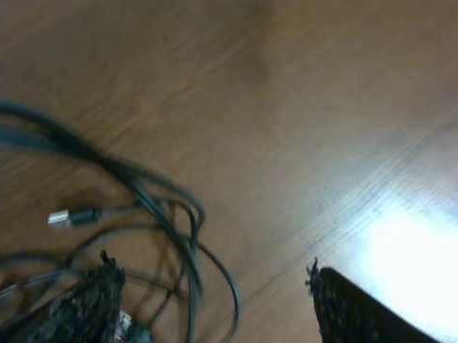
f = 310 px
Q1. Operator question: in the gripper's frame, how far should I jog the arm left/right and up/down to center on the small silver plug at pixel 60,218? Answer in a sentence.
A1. It's 11.5 cm left and 5.3 cm down in the gripper's frame.

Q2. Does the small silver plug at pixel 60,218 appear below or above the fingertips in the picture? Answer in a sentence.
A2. The small silver plug at pixel 60,218 appears above the fingertips in the picture.

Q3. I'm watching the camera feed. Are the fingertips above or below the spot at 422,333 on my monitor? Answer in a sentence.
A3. In the image, the fingertips are above the spot at 422,333.

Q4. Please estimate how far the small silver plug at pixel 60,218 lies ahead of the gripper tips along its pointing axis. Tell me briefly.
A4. About 10.9 cm along the axis.

